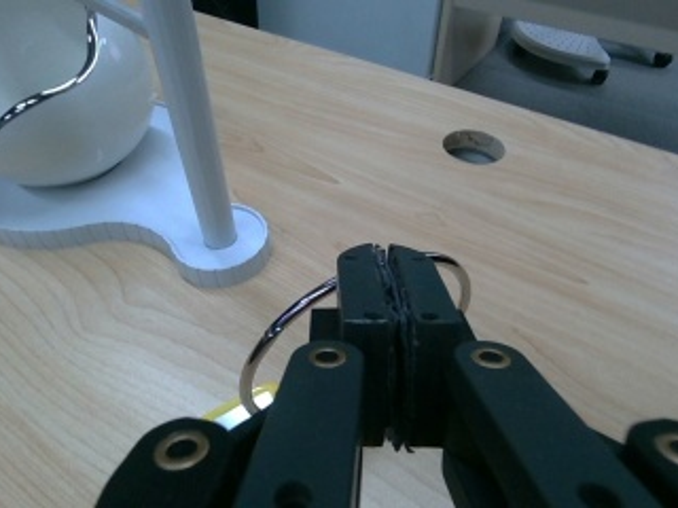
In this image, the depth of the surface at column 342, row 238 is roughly 29.8 cm.
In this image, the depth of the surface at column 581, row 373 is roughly 23.1 cm.
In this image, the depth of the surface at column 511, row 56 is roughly 187.6 cm.
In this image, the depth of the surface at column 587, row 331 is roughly 24.8 cm.
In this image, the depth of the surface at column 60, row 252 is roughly 28.8 cm.
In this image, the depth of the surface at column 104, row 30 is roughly 26.2 cm.
